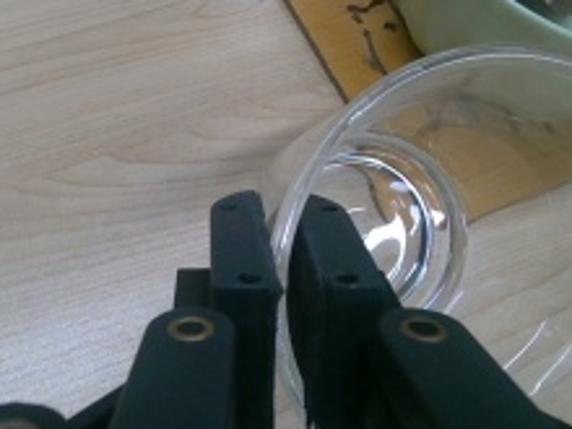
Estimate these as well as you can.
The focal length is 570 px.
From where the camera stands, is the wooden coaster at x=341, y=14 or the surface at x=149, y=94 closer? surface at x=149, y=94
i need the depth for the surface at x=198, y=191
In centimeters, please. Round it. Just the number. 20
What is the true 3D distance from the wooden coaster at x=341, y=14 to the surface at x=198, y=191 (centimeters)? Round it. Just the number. 10
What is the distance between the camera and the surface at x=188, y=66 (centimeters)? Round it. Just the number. 22
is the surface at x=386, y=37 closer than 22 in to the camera Yes.
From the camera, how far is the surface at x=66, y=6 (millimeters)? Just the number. 217
